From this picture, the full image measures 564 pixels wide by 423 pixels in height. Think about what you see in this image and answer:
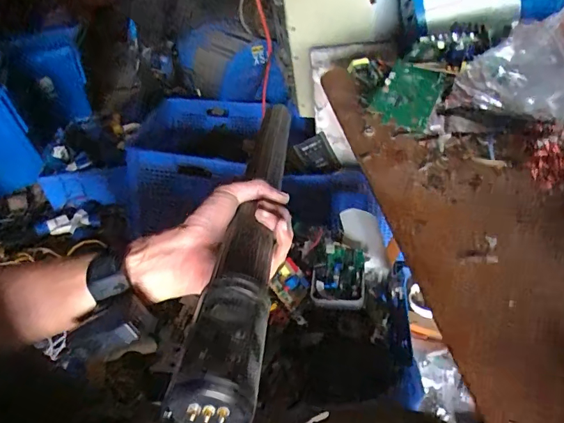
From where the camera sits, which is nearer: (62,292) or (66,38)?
(62,292)

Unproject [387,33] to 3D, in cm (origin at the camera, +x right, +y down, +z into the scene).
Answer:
(34.9, -59.1, 146.9)

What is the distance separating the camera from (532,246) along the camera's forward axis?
430mm

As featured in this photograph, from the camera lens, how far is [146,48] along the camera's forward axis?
2.13 metres

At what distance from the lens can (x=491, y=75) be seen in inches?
23.42

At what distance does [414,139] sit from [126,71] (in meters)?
2.01

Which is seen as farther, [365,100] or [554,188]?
[365,100]

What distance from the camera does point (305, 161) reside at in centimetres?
145.4

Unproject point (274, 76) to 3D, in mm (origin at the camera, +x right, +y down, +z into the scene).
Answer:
(-32, -549, 1795)

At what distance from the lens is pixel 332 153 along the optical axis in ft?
4.58

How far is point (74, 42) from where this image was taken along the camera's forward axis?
2390mm

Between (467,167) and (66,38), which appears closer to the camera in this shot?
(467,167)

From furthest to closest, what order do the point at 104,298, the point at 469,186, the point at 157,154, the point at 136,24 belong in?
the point at 136,24 → the point at 157,154 → the point at 469,186 → the point at 104,298

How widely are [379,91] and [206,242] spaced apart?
1.469 feet

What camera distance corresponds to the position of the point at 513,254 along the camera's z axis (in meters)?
0.43

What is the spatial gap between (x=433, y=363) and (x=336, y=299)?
537 millimetres

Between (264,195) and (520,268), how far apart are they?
249 mm

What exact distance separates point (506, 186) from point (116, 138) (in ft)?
6.01

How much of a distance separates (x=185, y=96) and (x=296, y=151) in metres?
0.86

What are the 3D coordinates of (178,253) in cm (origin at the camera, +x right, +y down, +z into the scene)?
(-8.8, 3.6, 37.5)

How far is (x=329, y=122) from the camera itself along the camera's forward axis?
1342 mm

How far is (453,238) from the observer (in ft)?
1.52

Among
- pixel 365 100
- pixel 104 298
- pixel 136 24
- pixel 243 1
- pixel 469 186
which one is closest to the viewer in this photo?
pixel 104 298
